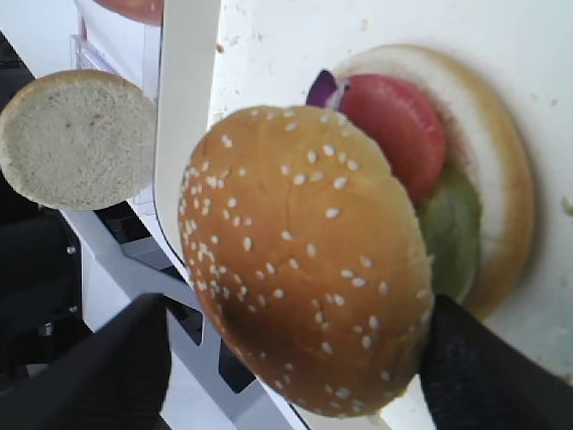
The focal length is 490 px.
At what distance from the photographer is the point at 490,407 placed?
8.3cm

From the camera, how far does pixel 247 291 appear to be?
11.8 cm

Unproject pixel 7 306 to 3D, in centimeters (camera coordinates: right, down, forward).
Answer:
(-23.0, 7.5, 41.8)

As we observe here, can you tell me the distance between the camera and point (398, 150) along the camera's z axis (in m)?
0.124

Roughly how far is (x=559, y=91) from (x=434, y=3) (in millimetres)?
45

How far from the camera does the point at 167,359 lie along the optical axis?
0.119 m

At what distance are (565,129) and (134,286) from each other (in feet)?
1.196

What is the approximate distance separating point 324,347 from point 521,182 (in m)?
0.064

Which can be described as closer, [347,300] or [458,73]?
[347,300]

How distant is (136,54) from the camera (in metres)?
0.306

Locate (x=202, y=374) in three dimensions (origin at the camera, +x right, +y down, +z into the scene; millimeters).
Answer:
(-80, 152, 478)

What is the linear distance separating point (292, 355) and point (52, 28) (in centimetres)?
42.5

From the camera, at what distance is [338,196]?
0.331 ft

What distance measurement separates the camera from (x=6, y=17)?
0.561 m

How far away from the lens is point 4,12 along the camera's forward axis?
56.5cm

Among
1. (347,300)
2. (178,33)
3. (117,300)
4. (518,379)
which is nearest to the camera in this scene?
(518,379)

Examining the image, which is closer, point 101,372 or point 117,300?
point 101,372

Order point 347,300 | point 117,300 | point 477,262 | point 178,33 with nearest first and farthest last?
1. point 347,300
2. point 477,262
3. point 178,33
4. point 117,300

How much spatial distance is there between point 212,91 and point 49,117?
86mm

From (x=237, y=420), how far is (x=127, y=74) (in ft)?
1.105

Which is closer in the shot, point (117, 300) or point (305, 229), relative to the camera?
point (305, 229)

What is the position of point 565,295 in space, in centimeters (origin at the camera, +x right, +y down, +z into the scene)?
(7.4, 2.1, 13.1)

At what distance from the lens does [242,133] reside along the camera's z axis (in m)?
0.116
